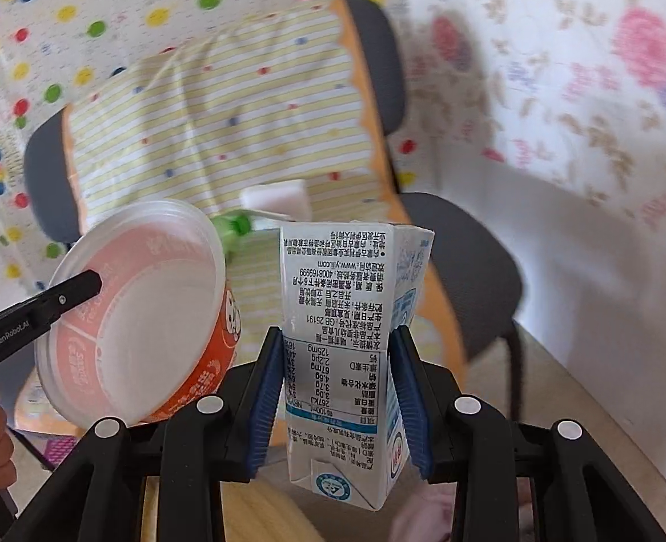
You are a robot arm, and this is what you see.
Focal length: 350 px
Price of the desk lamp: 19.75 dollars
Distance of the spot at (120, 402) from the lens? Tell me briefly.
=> About 18.5 cm.
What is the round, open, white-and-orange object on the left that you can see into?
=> It is an empty paper tub or bucket.
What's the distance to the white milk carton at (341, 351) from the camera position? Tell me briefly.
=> Estimated at 10.8 cm.
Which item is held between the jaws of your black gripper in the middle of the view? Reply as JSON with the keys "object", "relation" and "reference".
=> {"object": "white carton", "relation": "between", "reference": "black gripper jaws"}
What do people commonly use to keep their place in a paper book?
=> A bookmark
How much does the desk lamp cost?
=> The desk lamp costs 19.75 dollars.
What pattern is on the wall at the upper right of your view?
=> Pink flowers and leaves
